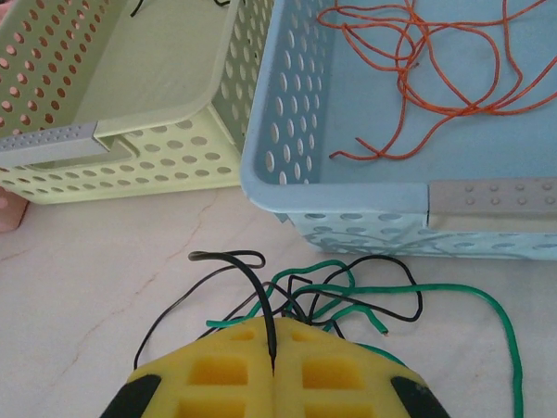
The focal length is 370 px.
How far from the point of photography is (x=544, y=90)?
199 millimetres

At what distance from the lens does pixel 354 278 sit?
0.615ft

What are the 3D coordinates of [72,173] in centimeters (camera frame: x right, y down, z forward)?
(-13.2, -2.3, 22.9)

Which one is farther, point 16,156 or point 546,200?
point 16,156

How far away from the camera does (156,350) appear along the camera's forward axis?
203 millimetres

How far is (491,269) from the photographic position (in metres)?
0.17

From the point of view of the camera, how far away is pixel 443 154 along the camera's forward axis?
0.20 meters

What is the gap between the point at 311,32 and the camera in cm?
21.5

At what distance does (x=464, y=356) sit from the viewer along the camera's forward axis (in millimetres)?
158

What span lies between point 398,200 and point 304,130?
9.6 cm

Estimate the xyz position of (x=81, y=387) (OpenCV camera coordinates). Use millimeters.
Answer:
(-114, 103, 206)

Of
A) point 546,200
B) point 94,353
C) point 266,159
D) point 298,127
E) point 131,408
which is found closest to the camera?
point 131,408

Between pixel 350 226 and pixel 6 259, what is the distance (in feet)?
0.89

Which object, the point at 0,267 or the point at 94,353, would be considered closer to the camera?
the point at 94,353

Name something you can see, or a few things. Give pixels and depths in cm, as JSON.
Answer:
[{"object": "blue basket", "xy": [346, 201], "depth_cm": 11.7}]

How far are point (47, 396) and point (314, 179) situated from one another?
7.94 inches

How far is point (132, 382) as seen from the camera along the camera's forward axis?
0.204ft

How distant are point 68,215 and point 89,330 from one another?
99 millimetres
